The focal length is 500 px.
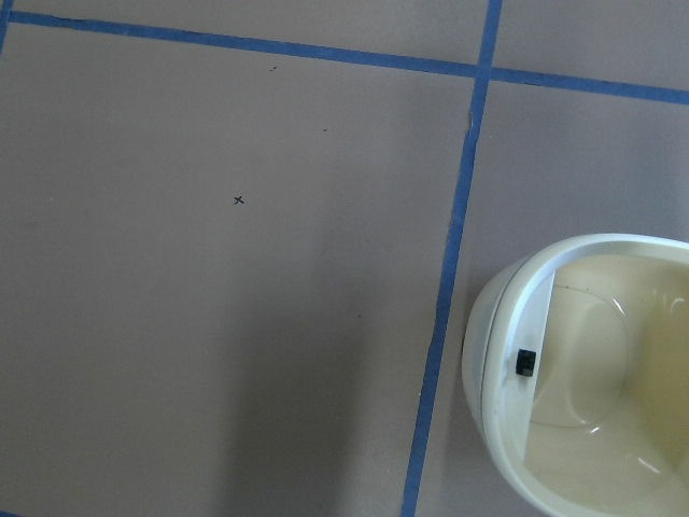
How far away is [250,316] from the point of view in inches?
14.93

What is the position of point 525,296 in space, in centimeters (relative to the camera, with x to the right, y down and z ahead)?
(8.3, 1.8, 22.9)

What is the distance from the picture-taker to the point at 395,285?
1.213ft

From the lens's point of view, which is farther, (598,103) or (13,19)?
(13,19)

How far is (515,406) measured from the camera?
0.227m

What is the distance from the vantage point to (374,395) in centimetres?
36.5

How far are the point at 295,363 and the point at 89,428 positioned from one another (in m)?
0.169

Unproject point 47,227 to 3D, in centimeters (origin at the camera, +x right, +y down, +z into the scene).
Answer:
(-24.1, -2.3, 40.2)

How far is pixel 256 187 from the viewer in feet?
1.268

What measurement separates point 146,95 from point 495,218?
0.291 meters

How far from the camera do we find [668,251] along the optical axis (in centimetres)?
22.3

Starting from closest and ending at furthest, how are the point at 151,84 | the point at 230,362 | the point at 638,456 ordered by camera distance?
1. the point at 638,456
2. the point at 230,362
3. the point at 151,84

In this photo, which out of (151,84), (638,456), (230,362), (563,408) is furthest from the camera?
(151,84)

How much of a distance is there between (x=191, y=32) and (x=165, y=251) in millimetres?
178

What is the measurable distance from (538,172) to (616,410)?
0.574 ft

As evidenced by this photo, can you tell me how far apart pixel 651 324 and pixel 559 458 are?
0.109 meters

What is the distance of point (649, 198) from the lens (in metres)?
0.356

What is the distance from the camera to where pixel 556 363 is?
34.9 cm

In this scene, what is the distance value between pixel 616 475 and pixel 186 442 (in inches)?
11.50

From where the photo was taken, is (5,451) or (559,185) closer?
(559,185)

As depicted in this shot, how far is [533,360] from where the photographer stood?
0.748 feet

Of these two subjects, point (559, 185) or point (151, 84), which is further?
point (151, 84)

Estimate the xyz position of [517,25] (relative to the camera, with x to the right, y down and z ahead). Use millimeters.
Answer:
(130, -175, 376)
